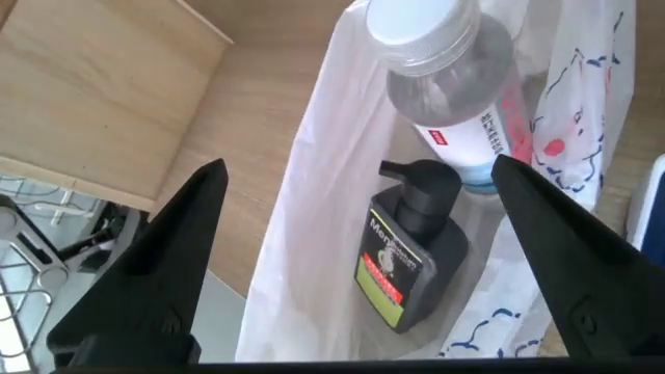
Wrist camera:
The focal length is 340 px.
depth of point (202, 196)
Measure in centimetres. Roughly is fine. about 10 centimeters
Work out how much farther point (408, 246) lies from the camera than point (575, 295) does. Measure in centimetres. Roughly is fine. about 13 centimeters
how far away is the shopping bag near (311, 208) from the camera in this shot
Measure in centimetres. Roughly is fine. about 24 centimeters
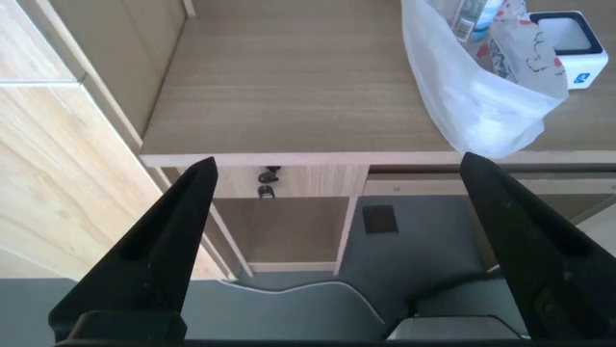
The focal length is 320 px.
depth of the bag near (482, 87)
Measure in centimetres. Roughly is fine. about 34 centimeters
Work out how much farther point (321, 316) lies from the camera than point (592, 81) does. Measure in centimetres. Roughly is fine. about 47 centimeters
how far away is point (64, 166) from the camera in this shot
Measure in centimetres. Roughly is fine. about 46 centimeters
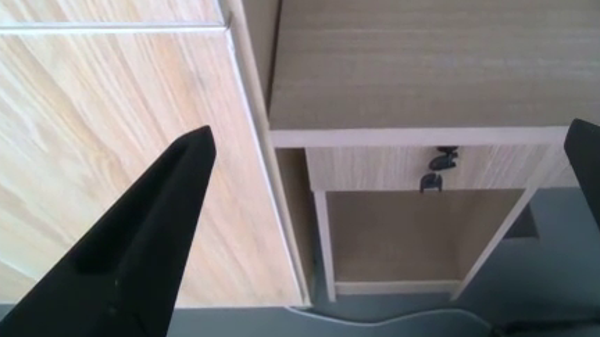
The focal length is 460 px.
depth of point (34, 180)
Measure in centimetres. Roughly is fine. about 55 centimeters
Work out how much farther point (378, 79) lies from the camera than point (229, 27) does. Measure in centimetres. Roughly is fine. about 11 centimeters
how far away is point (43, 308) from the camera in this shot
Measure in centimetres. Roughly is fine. about 8 centimeters
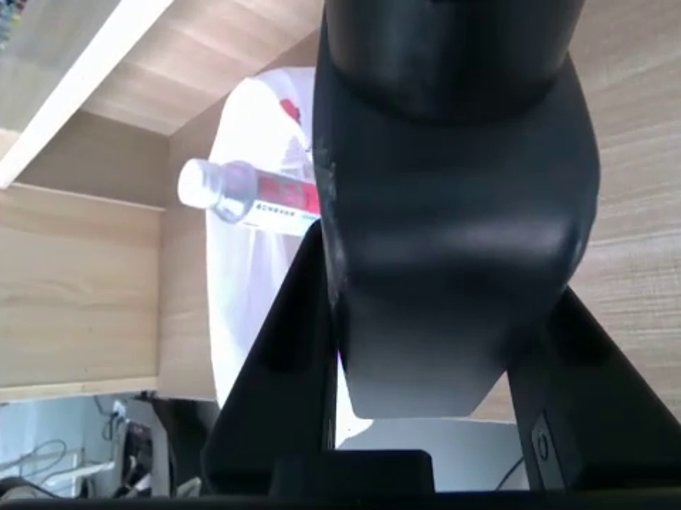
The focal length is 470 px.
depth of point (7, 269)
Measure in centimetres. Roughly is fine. about 71 centimeters
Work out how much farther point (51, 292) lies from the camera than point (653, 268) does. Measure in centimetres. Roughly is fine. about 44 centimeters
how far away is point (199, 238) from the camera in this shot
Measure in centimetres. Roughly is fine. about 79 centimeters
